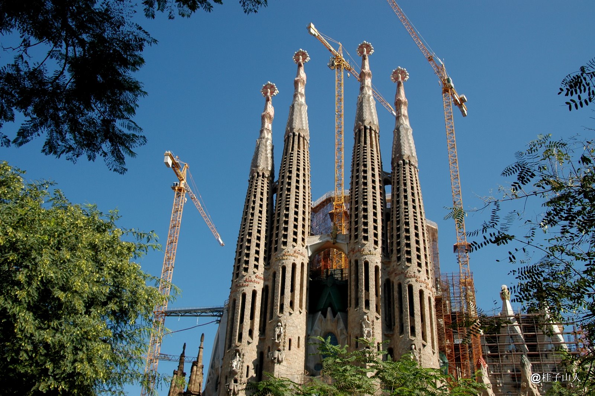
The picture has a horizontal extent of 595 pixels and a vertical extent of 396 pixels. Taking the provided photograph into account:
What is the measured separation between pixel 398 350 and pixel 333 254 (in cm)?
1847

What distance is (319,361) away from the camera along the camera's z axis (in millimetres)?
36875

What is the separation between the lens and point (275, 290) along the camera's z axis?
1463 inches

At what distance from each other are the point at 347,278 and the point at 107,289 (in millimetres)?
27737

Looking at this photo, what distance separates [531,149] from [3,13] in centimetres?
742

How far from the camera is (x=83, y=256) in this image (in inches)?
709

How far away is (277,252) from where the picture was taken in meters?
38.6

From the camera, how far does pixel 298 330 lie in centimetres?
3612

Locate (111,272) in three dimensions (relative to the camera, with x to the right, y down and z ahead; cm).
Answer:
(-550, 219, 1908)

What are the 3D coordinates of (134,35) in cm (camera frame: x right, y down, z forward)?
(-215, -214, 852)

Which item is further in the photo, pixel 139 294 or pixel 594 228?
pixel 139 294

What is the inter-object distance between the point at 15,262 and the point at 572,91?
13973mm

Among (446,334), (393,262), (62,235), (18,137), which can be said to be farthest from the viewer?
(446,334)

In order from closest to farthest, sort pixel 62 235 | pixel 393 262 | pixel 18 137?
1. pixel 18 137
2. pixel 62 235
3. pixel 393 262

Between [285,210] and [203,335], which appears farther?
[203,335]

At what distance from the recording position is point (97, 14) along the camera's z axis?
27.1ft

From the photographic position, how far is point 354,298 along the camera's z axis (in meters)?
36.8

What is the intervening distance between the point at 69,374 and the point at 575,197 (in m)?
13.5

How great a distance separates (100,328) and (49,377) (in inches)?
69.3

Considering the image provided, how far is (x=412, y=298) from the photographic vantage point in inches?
1387

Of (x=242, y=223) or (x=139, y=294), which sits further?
(x=242, y=223)

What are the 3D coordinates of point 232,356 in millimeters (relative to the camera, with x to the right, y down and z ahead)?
(-3542, 8688, 35406)

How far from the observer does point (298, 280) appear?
3791cm
